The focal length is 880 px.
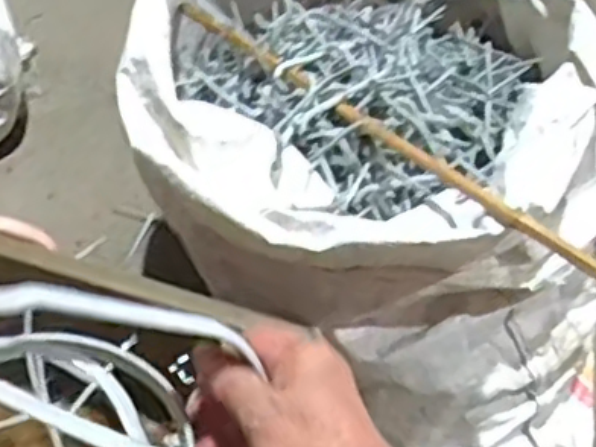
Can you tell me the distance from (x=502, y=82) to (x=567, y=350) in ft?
1.034

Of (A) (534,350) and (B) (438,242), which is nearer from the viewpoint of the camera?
(B) (438,242)

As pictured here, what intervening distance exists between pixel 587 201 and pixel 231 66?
1.446 ft

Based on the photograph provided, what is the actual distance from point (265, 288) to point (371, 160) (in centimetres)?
16.6

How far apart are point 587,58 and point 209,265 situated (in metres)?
0.447

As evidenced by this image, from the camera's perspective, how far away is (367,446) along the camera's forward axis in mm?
392

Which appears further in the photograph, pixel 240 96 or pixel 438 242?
pixel 240 96

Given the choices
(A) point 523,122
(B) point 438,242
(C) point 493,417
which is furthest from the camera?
(C) point 493,417

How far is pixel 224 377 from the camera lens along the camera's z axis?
0.428 meters

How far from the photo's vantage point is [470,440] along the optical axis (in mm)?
962

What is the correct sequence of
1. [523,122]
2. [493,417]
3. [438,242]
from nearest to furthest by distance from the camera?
[438,242] < [523,122] < [493,417]

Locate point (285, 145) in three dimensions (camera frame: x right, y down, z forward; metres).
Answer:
(-0.012, -0.076, 0.851)

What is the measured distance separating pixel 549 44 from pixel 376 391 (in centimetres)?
45.6

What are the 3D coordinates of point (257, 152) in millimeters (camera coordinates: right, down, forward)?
(-38, -68, 850)

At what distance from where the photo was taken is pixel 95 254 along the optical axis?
1216 millimetres

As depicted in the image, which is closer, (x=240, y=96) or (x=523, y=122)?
(x=523, y=122)

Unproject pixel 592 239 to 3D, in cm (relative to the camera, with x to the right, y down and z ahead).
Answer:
(33.2, 1.8, 97.4)

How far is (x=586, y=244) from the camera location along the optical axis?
3.198 ft

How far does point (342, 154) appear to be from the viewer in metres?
0.880

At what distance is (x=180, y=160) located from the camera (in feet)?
2.724

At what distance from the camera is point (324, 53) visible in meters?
0.933

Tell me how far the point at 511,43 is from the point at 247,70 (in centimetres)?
33.0

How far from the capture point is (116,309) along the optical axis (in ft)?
1.340
